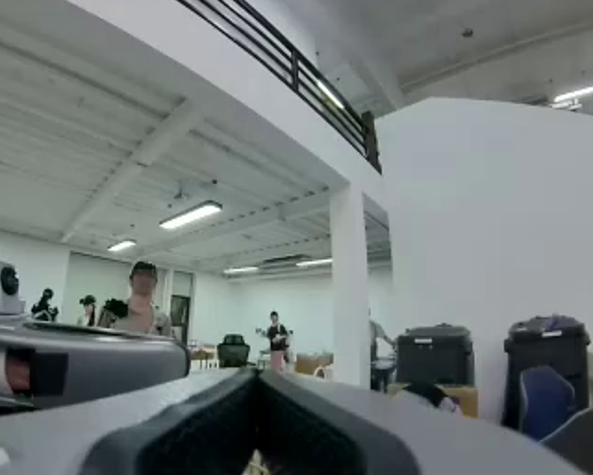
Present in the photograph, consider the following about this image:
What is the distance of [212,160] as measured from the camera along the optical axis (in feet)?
8.625

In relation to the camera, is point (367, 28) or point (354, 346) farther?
point (367, 28)

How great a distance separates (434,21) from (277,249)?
588.5 centimetres

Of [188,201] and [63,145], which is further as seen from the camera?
[188,201]

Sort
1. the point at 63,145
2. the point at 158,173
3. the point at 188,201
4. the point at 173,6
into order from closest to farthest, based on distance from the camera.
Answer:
the point at 173,6, the point at 63,145, the point at 158,173, the point at 188,201

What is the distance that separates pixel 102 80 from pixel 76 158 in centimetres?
118.5

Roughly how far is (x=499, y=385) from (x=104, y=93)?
14.070 feet

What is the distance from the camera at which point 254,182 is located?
318.2 cm

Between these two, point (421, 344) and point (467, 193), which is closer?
point (421, 344)

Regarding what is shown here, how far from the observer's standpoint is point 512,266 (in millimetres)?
2630

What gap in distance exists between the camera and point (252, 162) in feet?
9.043

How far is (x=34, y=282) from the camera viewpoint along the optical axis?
3353 mm

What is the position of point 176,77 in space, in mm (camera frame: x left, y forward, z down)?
(695, 1436, -971)

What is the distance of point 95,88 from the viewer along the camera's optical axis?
1.565 metres

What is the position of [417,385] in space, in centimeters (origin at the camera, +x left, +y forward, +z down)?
(-77.0, 158.7, 90.6)

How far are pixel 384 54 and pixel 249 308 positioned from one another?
21.387ft

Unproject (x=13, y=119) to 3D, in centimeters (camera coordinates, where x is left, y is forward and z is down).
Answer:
(239.6, 157.8, -103.2)

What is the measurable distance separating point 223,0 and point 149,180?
2.006 meters

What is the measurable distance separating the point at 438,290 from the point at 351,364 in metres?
1.386

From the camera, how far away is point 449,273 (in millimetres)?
2955

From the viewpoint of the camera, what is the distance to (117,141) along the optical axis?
7.086 ft

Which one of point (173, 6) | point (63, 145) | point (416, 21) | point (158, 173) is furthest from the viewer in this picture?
point (416, 21)

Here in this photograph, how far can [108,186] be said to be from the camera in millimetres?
2621
